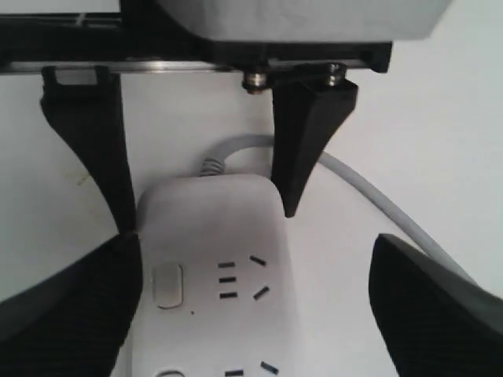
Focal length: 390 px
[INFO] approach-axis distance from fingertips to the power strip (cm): 3.3
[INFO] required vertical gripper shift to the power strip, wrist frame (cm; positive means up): -3.9
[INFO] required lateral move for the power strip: left
